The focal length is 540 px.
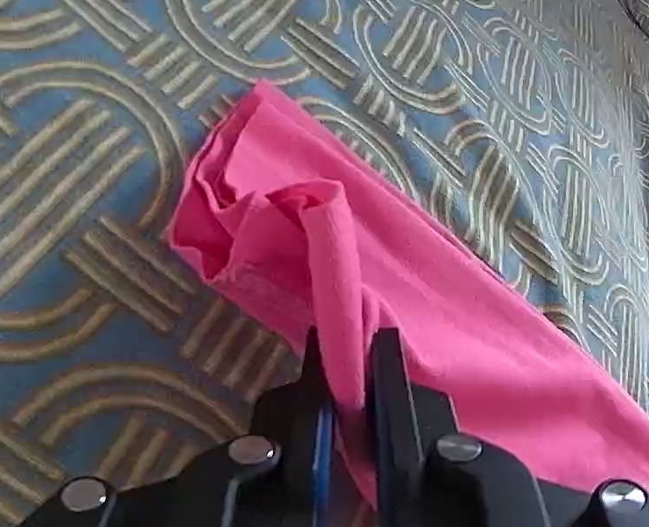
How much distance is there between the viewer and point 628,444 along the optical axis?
20.8cm

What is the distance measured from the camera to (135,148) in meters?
0.14

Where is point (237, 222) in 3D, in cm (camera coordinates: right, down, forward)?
(-2.1, -1.0, 13.0)

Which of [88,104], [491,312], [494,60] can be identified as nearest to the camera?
[88,104]

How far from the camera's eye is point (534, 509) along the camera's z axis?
0.220ft

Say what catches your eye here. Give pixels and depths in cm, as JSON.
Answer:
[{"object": "pants", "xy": [463, 322], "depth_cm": 17.6}]

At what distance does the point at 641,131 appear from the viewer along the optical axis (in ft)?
1.27

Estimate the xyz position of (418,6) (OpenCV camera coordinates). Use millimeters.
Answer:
(47, -130, 248)

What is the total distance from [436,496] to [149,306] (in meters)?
0.08

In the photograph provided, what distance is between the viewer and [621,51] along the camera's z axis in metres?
0.44

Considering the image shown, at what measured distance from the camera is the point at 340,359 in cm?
11.0

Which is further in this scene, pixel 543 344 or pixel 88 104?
pixel 543 344

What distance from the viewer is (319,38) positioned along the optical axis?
19.5 centimetres

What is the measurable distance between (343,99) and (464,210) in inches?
2.58

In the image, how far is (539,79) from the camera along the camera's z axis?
0.978ft

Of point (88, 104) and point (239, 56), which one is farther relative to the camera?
point (239, 56)

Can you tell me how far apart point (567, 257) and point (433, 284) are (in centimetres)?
11.3

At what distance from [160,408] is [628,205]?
0.32m
